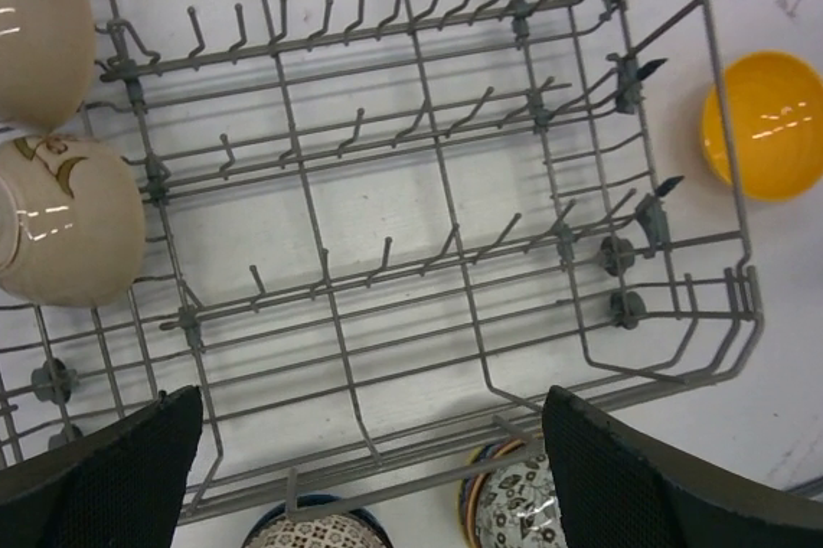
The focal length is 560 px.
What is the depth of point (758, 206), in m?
0.527
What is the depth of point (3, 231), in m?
0.320
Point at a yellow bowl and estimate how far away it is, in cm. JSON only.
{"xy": [783, 108], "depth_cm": 49.0}
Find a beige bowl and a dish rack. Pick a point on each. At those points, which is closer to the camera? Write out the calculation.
Beige bowl: at (49, 212), depth ≈ 31.9 cm
Dish rack: at (374, 322), depth ≈ 46.7 cm
Depths: 31.9 < 46.7
Answer: beige bowl
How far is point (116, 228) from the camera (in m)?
0.344
